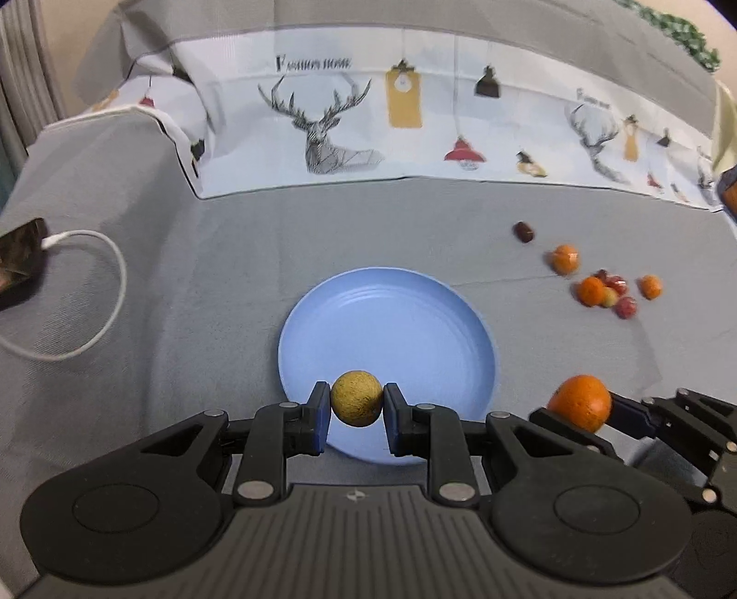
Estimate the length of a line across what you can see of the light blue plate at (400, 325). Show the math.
Physical span ≈ 19.6 cm
Opposite edges: (283, 328), (494, 350)
Span in the image = √((494 - 283)² + (350 - 328)²) = 212 px
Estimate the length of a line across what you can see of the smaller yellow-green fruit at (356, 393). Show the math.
Physical span ≈ 2.3 cm
Opposite edges: (356, 370), (356, 426)
Span in the image = 426 - 370 = 56 px
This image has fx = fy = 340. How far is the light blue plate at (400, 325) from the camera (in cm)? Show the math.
Distance = focal length · physical span / span in the image = 340 · 19.6 / 212 = 31.4 cm
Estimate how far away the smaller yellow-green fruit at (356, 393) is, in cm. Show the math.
Distance = focal length · physical span / span in the image = 340 · 2.3 / 56 = 14.0 cm
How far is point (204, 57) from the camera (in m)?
0.392
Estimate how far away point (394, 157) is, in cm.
51.9
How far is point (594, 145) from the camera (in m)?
0.580
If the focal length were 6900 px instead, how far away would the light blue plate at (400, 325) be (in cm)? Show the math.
Distance = focal length · physical span / span in the image = 6900 · 19.6 / 212 = 637.9 cm
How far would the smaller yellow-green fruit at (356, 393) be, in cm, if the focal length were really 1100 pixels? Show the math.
Distance = focal length · physical span / span in the image = 1100 · 2.3 / 56 = 45.2 cm
